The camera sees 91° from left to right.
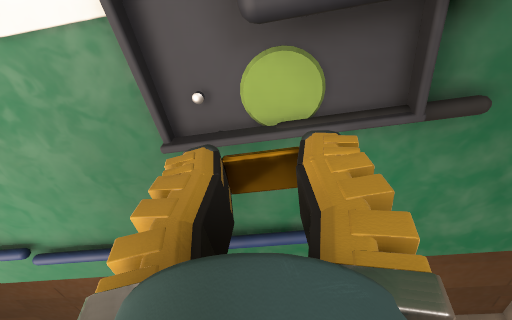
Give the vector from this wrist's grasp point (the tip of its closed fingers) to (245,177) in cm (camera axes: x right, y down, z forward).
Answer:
(-0.9, 0.0, 1.1)

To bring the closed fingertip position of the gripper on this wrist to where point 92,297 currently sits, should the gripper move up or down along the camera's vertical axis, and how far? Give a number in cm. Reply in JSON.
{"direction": "down", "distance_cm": 2.4}

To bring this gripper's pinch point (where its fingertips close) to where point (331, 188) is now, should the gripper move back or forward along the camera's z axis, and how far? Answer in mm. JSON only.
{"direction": "back", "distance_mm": 37}

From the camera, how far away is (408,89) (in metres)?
0.210

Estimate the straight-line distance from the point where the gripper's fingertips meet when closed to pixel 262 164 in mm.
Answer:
9

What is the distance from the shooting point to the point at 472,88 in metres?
0.215

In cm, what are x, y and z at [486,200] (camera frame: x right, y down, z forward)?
(26.0, 4.6, 28.4)

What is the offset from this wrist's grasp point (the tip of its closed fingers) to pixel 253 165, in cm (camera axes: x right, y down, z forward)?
(-0.4, -0.6, 0.7)

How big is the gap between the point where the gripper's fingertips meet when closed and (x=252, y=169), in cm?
1.0

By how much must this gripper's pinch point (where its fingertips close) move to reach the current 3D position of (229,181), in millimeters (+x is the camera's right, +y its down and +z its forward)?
(-17, 2, 13)

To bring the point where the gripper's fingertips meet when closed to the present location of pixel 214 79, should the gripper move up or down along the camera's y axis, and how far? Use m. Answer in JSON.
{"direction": "up", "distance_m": 0.076}

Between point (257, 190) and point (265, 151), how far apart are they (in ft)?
0.076

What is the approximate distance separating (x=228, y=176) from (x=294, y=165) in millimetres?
34

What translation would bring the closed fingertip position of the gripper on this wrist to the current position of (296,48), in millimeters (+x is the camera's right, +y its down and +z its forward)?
(28, -95, 76)

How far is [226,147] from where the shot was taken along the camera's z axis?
25.7cm

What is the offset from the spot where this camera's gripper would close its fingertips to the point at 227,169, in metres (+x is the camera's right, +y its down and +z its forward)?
(-0.018, -0.004, 0.008)

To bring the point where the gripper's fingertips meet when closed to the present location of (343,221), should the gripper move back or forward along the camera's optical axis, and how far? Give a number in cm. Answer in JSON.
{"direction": "back", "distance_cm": 4.9}

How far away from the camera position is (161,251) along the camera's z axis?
71 mm

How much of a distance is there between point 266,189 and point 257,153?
0.022m

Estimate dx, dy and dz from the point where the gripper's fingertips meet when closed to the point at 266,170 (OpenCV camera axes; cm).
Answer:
(0.2, -0.4, 0.8)
